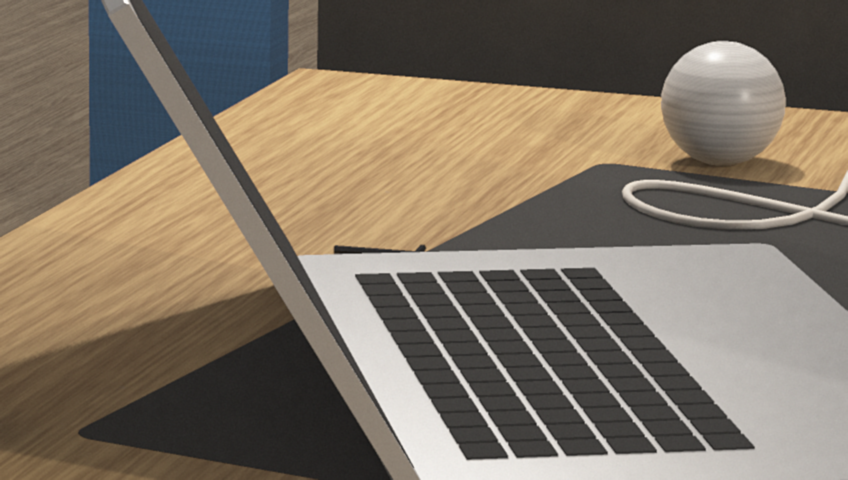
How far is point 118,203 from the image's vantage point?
1.603 meters

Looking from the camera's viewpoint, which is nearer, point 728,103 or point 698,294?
point 698,294

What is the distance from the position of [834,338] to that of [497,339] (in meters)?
0.144

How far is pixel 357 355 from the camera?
1.309m

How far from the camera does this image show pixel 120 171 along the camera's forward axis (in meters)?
1.671

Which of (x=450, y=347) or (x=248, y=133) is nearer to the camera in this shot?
(x=450, y=347)

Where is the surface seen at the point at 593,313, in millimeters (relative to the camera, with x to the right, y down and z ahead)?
(74, 32, 1378)

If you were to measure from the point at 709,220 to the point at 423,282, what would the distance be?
21.3 cm

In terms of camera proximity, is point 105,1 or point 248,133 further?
point 248,133

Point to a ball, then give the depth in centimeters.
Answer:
(723,103), 167.6 centimeters

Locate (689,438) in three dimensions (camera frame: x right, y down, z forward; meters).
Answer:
(0.101, 0.075, 1.207)

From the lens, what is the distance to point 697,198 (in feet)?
5.377

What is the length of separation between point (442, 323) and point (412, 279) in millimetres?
72

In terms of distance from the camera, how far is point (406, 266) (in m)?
1.448

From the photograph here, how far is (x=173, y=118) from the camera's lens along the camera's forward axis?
108.6 cm

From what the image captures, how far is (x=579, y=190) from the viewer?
1.650m

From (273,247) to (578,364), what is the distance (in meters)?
0.233

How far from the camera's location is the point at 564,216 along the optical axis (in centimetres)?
159.6
